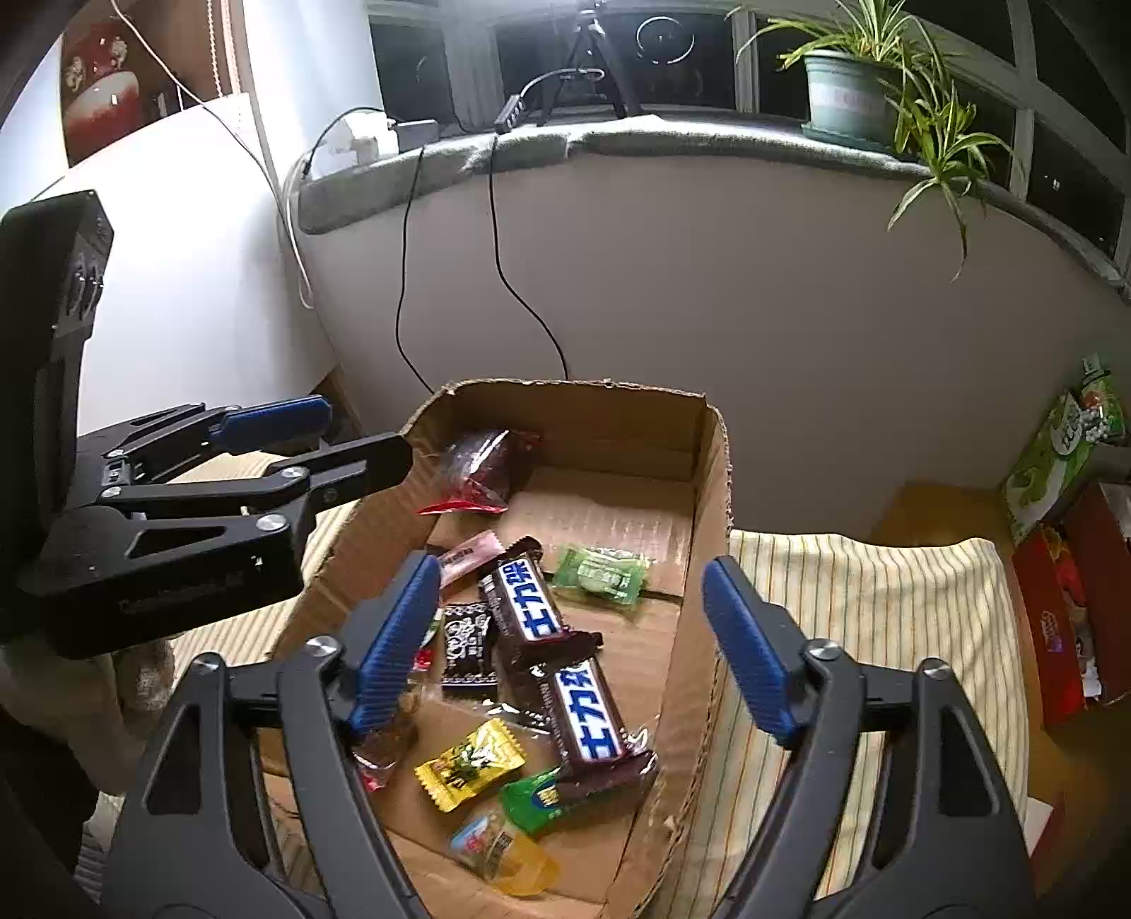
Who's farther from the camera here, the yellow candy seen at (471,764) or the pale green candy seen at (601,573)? the pale green candy
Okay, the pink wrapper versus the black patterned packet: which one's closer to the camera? the black patterned packet
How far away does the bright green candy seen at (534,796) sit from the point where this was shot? roughly 13.6 cm
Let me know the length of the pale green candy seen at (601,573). roughly 4.6 cm
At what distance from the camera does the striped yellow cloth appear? roughly 18.9 cm
